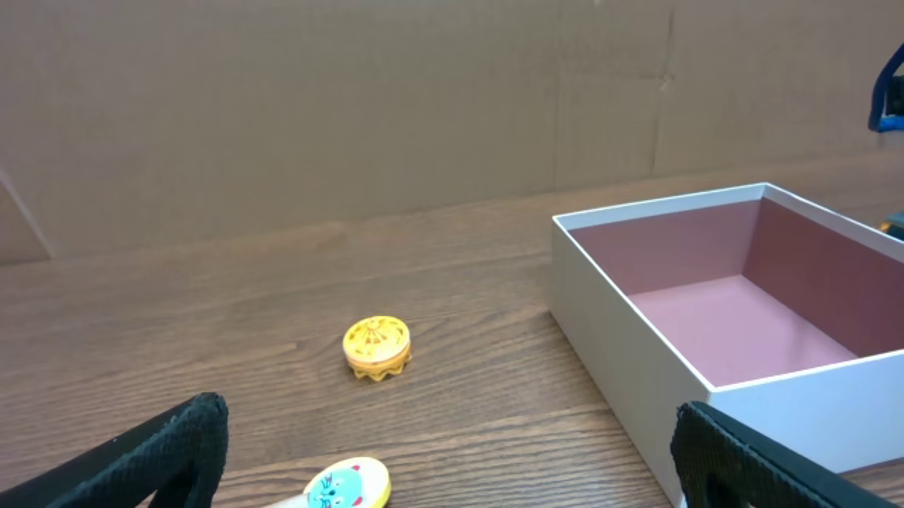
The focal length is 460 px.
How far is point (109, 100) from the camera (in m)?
0.491
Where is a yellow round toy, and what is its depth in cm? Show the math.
Location: (377, 339)
Edges: (343, 348), (410, 348)
Span in pixels = 410 - 343 = 67 px
Real span: about 4.9 cm
Distance = focal length * real span / span in pixels = 460 * 4.9 / 67 = 33.6 cm
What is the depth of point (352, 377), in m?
0.349
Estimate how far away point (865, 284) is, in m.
0.310
